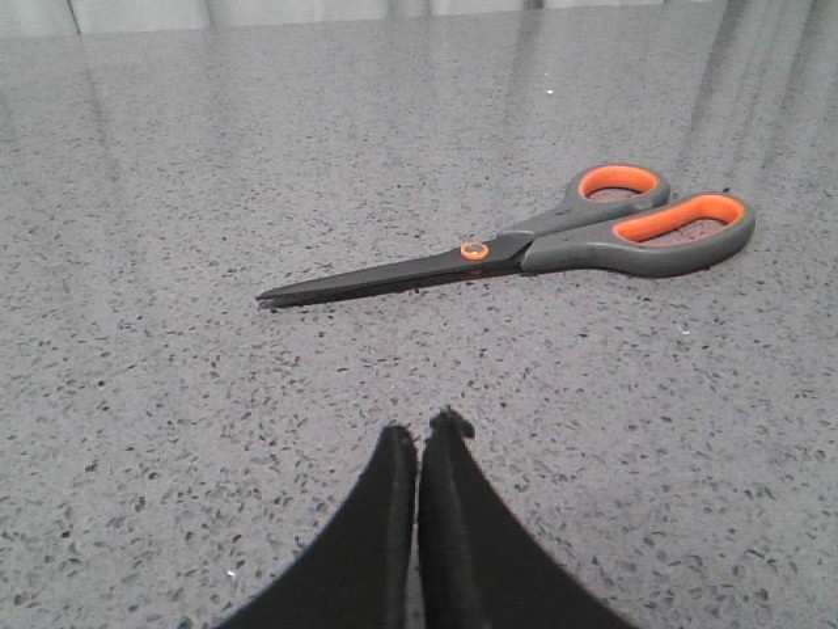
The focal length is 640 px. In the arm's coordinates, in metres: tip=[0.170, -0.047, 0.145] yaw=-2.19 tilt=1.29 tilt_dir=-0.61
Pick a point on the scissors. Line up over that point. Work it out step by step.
Scissors: at (595, 229)
Where the gripper would land: (417, 591)
Gap right in the image ≈ 0.069 m
Gap up in the image ≈ 0.140 m
Image right, in the arm's axes = (cos(yaw), sin(yaw)) = (cos(-2.19), sin(-2.19)) = (-0.580, -0.814)
Image up, in the arm's axes = (-sin(yaw), cos(yaw)) = (0.814, -0.580)
Move = gap right · image right + gap up · image up = 0.069 · (-0.580, -0.814) + 0.140 · (0.814, -0.580) = (0.074, -0.137) m
Target = tip + move = (0.170, -0.047) + (0.074, -0.137) = (0.244, -0.184) m
Distance to move = √(0.074² + (-0.137)²) = 0.156 m
Lined up to begin with (within 0.02 m)? 0.156 ≥ 0.02, so no
